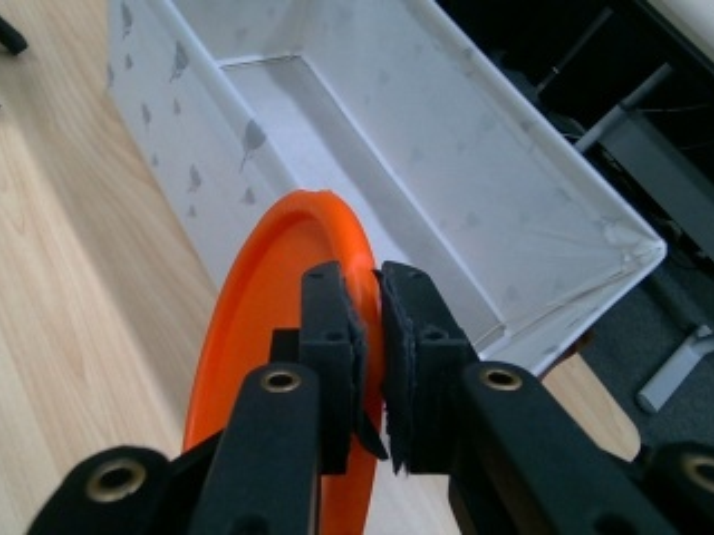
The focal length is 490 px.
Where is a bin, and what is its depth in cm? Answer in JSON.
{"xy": [431, 143], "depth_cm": 54.6}
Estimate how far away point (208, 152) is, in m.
0.360
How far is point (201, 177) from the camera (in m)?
0.387
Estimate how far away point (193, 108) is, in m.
0.354
